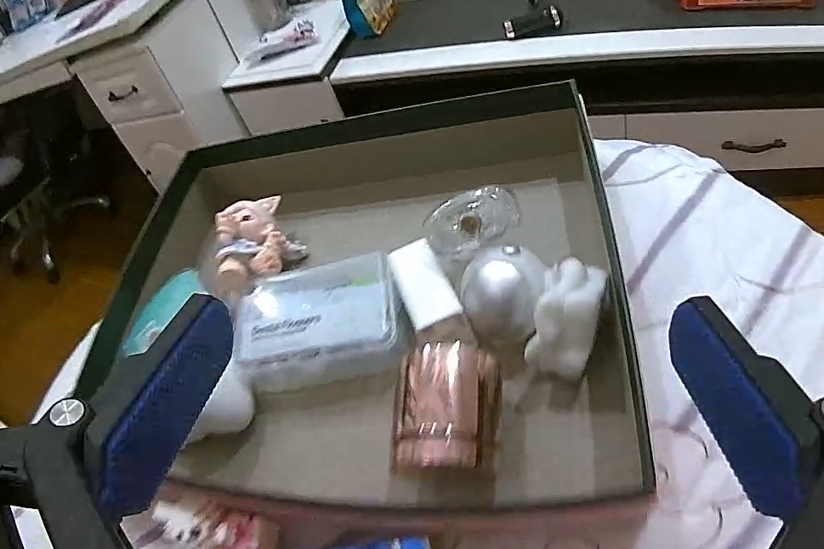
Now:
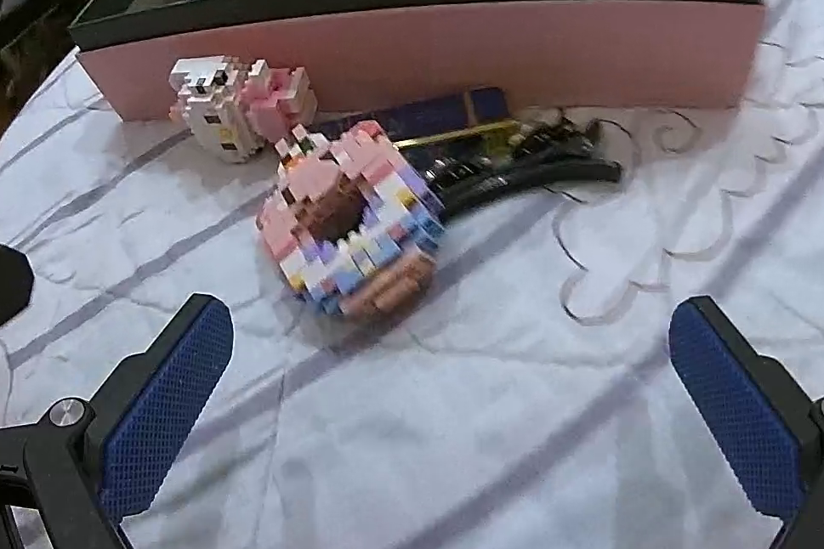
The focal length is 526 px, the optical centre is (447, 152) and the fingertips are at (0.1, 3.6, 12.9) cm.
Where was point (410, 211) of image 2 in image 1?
out of view
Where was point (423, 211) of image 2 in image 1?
out of view
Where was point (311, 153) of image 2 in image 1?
out of view
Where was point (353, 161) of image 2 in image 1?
out of view
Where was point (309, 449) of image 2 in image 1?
out of view
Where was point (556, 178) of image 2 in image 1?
out of view
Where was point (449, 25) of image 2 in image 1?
[368, 522]
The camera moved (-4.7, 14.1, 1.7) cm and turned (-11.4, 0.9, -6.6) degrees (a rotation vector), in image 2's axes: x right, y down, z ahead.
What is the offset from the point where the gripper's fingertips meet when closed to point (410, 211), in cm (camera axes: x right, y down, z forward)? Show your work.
In image 1: out of view, so can't triangulate
Estimated depth ≈ 13.9 cm
Right of the camera = (x - centre x) × depth / focal length = (410 - 447) × 13.9 / 526 = -1.0 cm
Down from the camera = (y - centre y) × depth / focal length = (211 - 152) × 13.9 / 526 = 1.6 cm
From the fingertips = (right, down, depth) - fingertips = (-1.0, 1.6, 13.9) - (0.1, 3.6, 12.9) = (-1.1, -2.0, 1.0) cm
Would closing now pinch that exact spot? maybe
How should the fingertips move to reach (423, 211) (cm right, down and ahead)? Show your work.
In image 1: out of view, so can't triangulate
Estimated depth ≈ 14.0 cm
Right of the camera = (x - centre x) × depth / focal length = (423 - 447) × 14.0 / 526 = -0.6 cm
Down from the camera = (y - centre y) × depth / focal length = (211 - 152) × 14.0 / 526 = 1.6 cm
From the fingertips = (right, down, depth) - fingertips = (-0.6, 1.6, 14.0) - (0.1, 3.6, 12.9) = (-0.7, -2.0, 1.1) cm
Would closing now pinch that exact spot? no
